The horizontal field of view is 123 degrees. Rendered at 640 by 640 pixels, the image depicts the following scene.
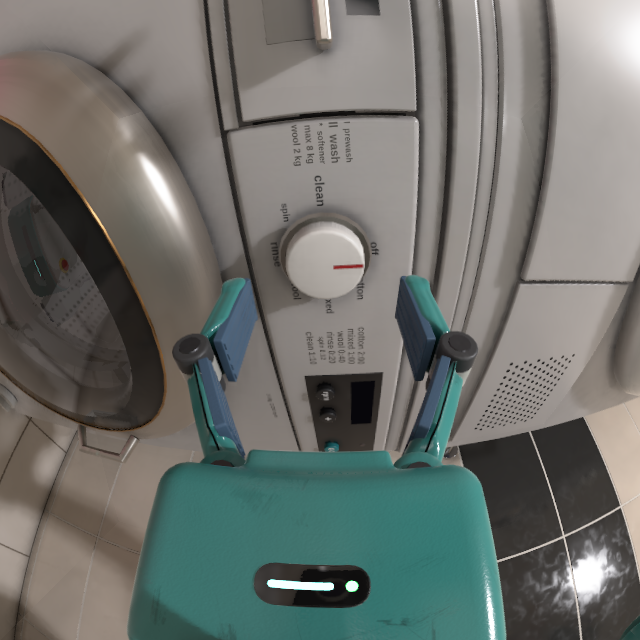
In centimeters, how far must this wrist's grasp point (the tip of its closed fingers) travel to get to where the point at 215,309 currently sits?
4.9

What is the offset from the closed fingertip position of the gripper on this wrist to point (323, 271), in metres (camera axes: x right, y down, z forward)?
(0.000, -0.022, 0.032)

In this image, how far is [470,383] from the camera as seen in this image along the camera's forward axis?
0.272 metres

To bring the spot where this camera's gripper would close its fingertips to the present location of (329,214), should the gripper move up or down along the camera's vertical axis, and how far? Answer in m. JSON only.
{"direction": "up", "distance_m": 0.054}

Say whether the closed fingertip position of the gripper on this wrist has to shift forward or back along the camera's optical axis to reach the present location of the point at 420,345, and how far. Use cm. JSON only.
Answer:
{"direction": "back", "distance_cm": 2.9}

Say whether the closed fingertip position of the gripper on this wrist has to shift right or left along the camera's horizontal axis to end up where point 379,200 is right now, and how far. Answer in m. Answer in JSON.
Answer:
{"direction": "right", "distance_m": 0.032}

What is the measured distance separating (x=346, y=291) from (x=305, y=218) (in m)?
0.049

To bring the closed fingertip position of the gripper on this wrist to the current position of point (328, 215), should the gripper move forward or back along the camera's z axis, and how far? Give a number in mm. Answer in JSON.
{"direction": "forward", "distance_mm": 23}

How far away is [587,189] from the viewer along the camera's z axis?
0.133 meters

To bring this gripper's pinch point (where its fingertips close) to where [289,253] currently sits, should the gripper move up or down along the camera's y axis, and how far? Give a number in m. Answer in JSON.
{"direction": "up", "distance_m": 0.031}

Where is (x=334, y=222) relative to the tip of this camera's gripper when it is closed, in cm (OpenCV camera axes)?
(0.6, -5.0, 2.5)

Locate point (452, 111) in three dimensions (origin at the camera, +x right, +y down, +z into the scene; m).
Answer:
(0.075, -0.118, 0.128)

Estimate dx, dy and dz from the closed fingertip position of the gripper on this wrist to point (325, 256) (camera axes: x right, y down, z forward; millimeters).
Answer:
(1, -30, 26)

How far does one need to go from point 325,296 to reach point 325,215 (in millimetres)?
49

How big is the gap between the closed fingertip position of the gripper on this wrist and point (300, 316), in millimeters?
83

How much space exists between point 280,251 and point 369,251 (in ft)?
0.174

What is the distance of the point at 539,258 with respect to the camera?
17.1cm

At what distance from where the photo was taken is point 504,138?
13.1cm

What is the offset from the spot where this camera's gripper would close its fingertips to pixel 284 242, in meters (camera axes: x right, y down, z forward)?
(-0.023, -0.040, 0.033)

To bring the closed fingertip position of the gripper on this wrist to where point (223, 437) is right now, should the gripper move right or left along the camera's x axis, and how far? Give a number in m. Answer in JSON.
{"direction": "left", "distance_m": 0.030}
